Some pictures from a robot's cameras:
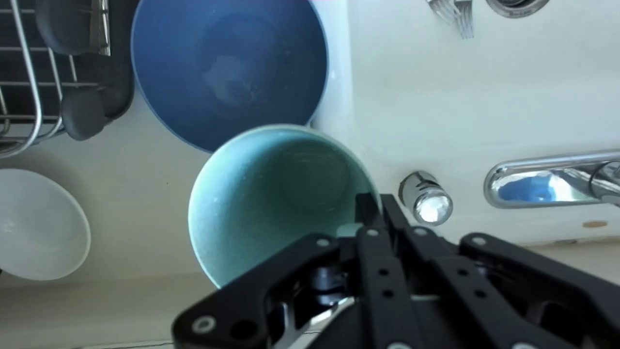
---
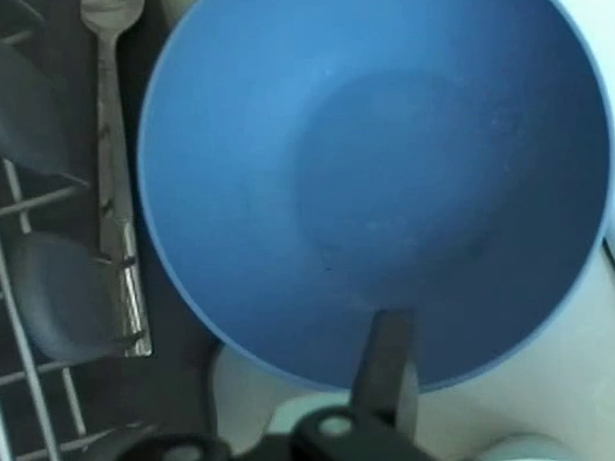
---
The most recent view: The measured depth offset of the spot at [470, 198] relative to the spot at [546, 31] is 5.4 cm.
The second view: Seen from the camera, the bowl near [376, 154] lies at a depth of 37.1 cm.
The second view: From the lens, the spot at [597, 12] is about 33.9 cm away.
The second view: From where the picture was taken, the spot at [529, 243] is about 32.9 cm away.
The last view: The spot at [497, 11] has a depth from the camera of 31.9 cm.
